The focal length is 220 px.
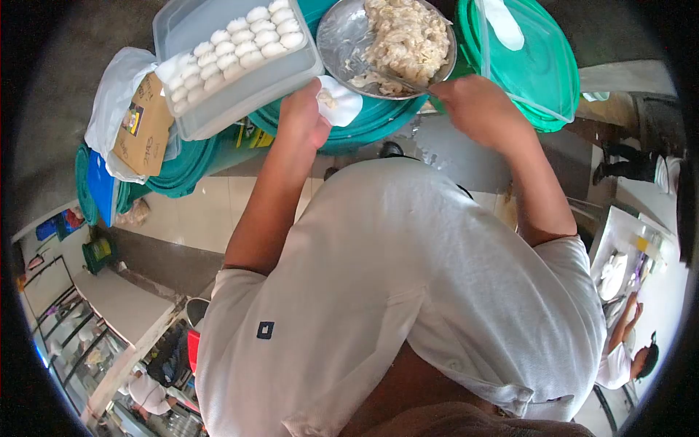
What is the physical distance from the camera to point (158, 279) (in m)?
1.74

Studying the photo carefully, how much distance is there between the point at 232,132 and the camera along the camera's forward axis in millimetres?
504

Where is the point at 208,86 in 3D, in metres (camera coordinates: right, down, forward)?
(-0.257, -0.221, 0.290)

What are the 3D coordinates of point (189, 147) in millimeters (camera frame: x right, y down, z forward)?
(-407, -159, 432)

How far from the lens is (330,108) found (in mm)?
339

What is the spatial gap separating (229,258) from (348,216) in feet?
0.67

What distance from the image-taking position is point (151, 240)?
164.2 cm

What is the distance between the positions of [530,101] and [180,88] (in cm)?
76.1

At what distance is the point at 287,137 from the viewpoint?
10.76 inches

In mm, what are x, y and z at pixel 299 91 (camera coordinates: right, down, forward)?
(-75, -165, 272)

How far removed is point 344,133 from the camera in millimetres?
420

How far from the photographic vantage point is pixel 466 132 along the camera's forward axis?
231mm

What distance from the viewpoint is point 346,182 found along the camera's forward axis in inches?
11.65

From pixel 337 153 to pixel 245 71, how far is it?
244 millimetres

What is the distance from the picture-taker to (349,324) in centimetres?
15.3
